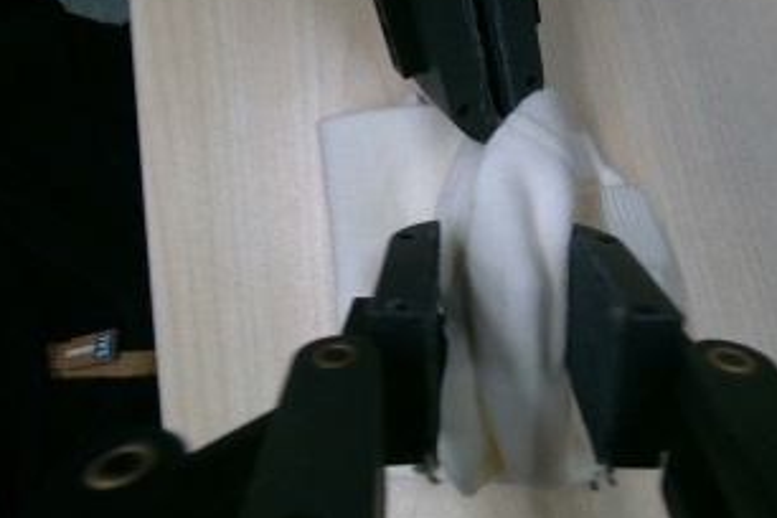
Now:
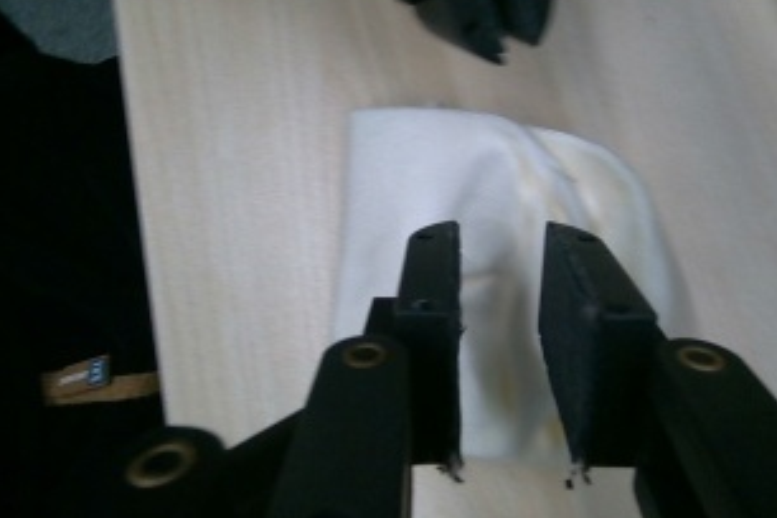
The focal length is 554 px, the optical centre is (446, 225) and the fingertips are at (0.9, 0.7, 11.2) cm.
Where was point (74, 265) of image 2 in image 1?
[85, 234]
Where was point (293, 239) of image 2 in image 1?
[305, 226]
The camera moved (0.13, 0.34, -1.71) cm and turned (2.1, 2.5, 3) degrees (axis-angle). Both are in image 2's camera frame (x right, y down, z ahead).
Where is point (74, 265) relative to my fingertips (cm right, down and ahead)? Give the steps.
Same point in image 1: (85, 234)
Lens distortion: small
Without the rotation = (85, 234) rotated by (-2.1, -2.5, -3) degrees = (50, 275)
Parallax in x = 50 − 74 = -24 px
Pixels from centre = 50 − 446 = -396 px
Depth = (focal length × move right − pixels from centre × move ahead) ÷ parallax = (554 × 0.13 − (-396) × (-1.71)) ÷ (-24) = (72.02 − 677.16) ÷ (-24) = -605.14 ÷ (-24) = 25.2 cm
Right of the camera ≈ -17.1 cm
Down from the camera ≈ 1.8 cm
Offset = (right, down, depth) − fingertips = (-17.1, 1.8, 25.2) − (0.9, 0.7, 11.2) = (-18.0, 1.1, 14.0) cm
Between the fingers? no
